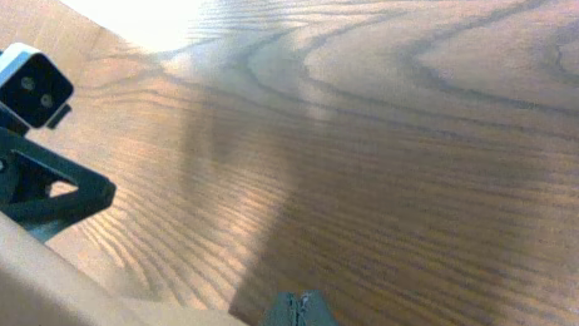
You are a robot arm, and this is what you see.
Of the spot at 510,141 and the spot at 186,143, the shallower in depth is the spot at 510,141.
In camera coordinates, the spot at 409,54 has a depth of twenty-nine centimetres.
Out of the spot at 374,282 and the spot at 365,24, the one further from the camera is the spot at 365,24.
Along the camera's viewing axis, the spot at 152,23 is sixty-four centimetres out.
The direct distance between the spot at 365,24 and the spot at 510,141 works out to sixteen centimetres.
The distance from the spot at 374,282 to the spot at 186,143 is twenty-eight centimetres.
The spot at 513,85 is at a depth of twenty-three centimetres.
